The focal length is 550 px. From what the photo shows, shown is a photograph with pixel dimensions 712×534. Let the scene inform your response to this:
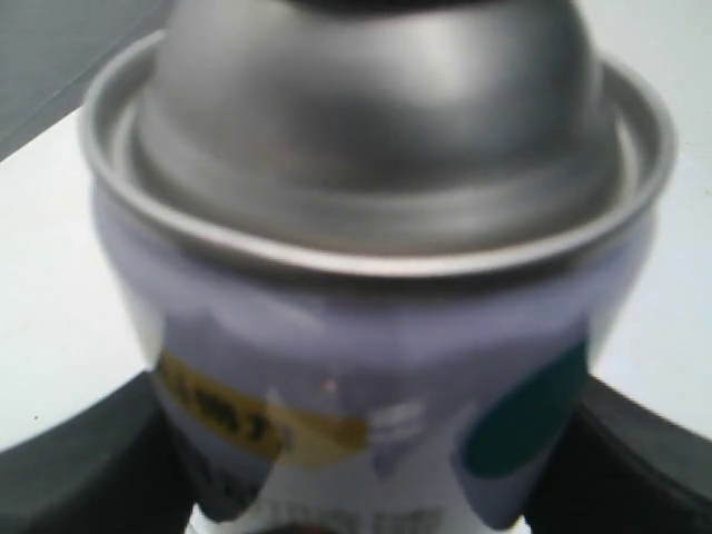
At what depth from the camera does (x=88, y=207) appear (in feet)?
1.284

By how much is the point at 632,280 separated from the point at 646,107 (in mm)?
122

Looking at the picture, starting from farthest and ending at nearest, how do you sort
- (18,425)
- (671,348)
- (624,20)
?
1. (624,20)
2. (18,425)
3. (671,348)

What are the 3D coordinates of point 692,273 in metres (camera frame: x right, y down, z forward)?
(0.172, 0.016, 0.281)

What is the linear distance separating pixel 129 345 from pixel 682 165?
13.27 inches

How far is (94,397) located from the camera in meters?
0.318

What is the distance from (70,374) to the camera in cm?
32.9

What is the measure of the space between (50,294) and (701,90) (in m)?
0.428

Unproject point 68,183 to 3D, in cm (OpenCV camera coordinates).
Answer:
(-21.0, -4.4, 40.7)

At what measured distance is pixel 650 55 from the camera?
0.356 meters

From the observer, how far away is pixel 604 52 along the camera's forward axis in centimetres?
36.4

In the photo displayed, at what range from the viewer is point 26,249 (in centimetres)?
38.4

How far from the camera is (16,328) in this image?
353 mm

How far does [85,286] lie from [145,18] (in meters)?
0.456

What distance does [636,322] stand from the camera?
0.902ft

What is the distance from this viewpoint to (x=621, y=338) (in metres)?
0.274

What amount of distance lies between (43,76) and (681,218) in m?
0.661

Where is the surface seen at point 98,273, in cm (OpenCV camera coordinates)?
(-16.7, 2.0, 36.1)

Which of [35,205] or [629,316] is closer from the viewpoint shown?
[629,316]

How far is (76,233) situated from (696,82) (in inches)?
16.31

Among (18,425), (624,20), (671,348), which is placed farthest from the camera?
(624,20)

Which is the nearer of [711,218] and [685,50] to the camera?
[711,218]

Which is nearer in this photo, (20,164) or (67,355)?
(67,355)
